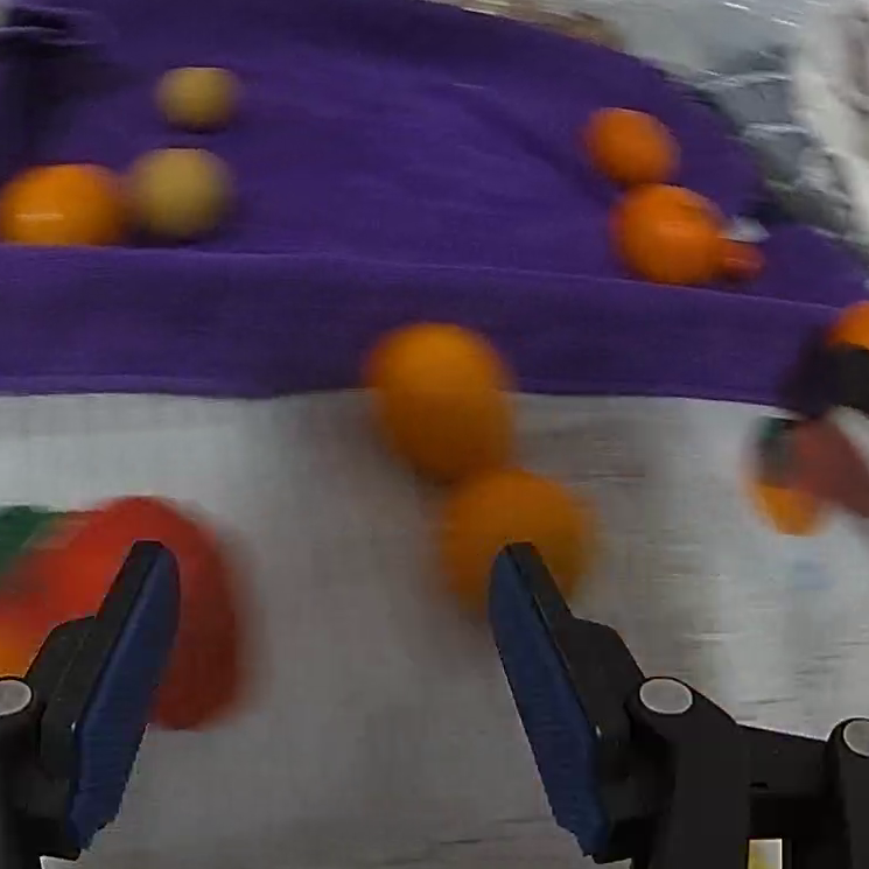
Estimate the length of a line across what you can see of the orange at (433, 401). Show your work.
Actual size ≈ 3.4 cm
Edge pixels: (377, 421), (511, 376)
Apparent size = √((511 − 377)² + (421 − 376)²) = 141 px
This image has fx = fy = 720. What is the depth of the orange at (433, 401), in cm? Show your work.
Depth = focal length × actual size ÷ apparent size = 720 × 3.4 ÷ 141 = 17.4 cm
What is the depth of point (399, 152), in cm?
26.9
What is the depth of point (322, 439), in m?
0.177
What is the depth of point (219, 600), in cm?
14.4
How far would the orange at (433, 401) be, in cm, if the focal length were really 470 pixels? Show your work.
Depth = focal length × actual size ÷ apparent size = 470 × 3.4 ÷ 141 = 11.3 cm
